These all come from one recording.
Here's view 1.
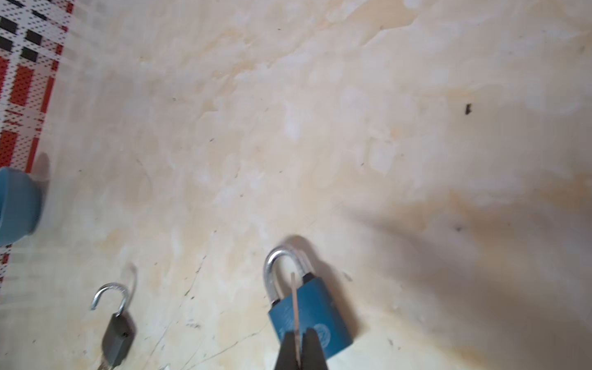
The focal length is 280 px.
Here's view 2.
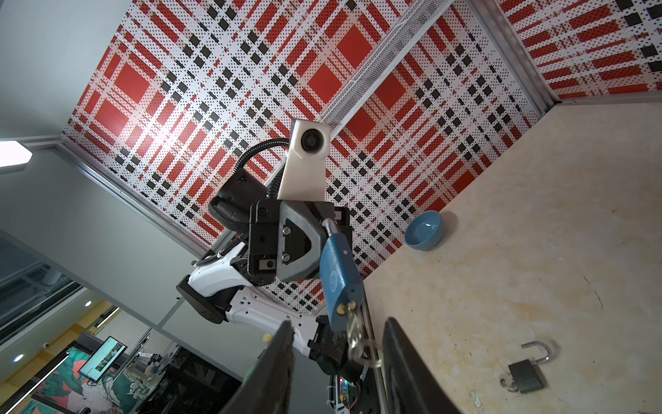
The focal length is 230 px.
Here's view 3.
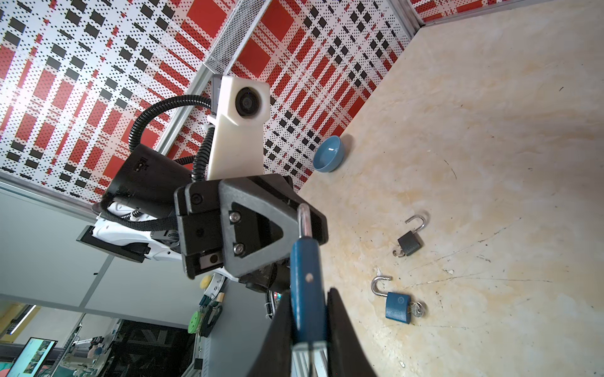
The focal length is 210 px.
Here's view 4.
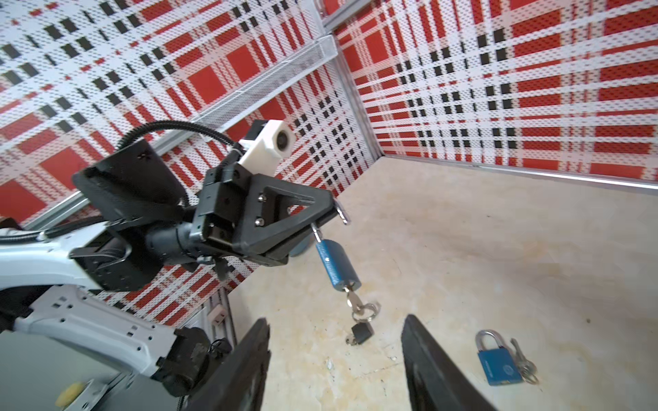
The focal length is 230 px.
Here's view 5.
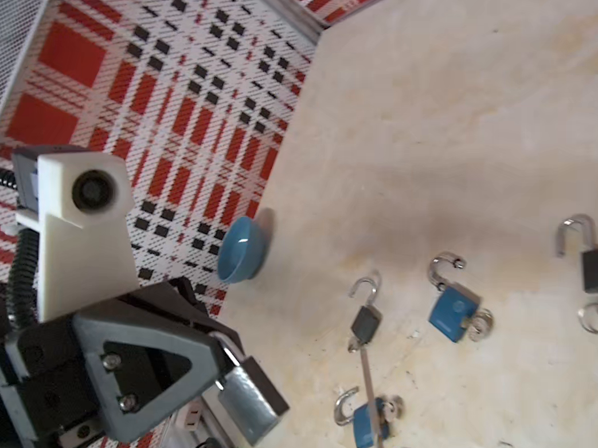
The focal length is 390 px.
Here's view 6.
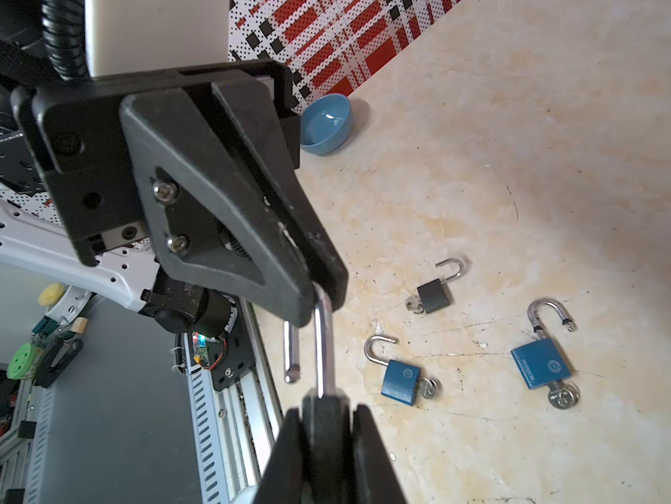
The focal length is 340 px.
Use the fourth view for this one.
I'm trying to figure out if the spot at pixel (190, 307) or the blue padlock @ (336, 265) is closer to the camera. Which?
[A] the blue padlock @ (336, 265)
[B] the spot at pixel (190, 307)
[A] the blue padlock @ (336, 265)
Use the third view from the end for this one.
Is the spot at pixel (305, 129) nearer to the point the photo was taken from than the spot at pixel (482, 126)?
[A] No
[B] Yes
[A] No
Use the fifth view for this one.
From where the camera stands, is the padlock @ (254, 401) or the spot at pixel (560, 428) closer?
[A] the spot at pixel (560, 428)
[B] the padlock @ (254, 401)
[B] the padlock @ (254, 401)
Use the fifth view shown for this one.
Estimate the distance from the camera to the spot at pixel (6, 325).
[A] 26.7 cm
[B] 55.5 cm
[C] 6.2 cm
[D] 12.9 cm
[A] 26.7 cm
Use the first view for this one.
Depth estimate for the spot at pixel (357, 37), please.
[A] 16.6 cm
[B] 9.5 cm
[A] 16.6 cm
